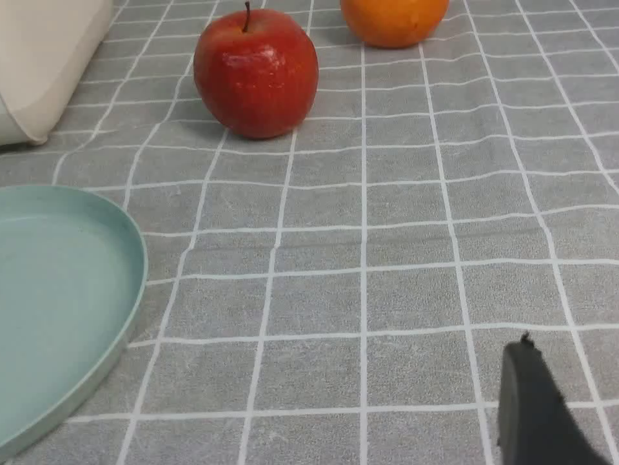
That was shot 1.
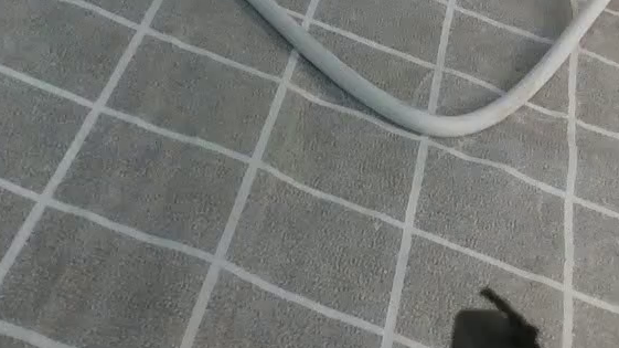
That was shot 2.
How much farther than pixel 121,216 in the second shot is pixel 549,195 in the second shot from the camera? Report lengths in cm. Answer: 7.3
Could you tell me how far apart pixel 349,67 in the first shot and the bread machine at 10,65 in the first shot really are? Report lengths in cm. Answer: 23.9
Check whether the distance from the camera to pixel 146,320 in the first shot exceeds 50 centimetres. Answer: No
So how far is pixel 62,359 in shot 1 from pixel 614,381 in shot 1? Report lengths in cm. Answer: 24.4
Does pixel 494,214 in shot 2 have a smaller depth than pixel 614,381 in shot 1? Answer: No
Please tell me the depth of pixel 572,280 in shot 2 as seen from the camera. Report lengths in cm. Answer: 28.8
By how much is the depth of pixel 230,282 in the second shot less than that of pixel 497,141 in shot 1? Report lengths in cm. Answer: 13.6
